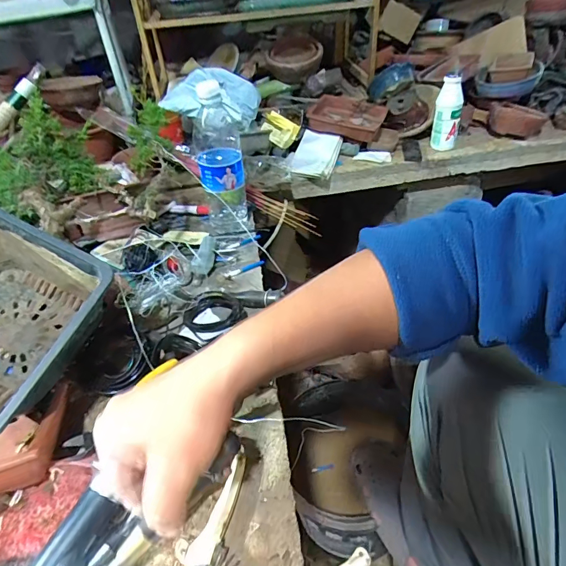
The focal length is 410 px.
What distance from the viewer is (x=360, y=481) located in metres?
0.661

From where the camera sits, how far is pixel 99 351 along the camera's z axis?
0.489 meters

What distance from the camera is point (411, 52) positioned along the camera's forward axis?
1.035m

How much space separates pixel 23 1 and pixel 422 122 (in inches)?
33.01

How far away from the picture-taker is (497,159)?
85.3 cm

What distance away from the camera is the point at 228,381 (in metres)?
0.268

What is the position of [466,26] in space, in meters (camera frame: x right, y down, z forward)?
(0.507, -0.710, 1.146)

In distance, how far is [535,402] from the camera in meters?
0.363

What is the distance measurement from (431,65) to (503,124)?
0.219 meters

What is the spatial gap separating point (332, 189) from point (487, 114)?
38.1 centimetres

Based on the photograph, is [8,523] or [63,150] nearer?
[8,523]

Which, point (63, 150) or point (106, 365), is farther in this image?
point (63, 150)

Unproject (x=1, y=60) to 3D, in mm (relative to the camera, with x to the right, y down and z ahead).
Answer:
(-1025, -813, 1508)

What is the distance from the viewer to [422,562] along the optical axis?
55.8 cm

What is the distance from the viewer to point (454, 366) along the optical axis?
38.6 cm

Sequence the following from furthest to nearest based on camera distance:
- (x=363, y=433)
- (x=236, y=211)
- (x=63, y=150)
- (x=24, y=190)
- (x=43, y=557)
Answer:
(x=363, y=433), (x=236, y=211), (x=63, y=150), (x=24, y=190), (x=43, y=557)

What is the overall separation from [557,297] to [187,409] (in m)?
0.252

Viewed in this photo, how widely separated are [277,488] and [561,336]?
25.7 centimetres

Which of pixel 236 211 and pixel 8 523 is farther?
pixel 236 211

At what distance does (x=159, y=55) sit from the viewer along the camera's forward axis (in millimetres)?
1044

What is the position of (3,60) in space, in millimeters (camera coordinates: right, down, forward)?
(-1023, -812, 1510)

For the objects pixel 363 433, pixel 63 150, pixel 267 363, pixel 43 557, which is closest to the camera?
pixel 267 363

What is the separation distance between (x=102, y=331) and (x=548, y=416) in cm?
46.6
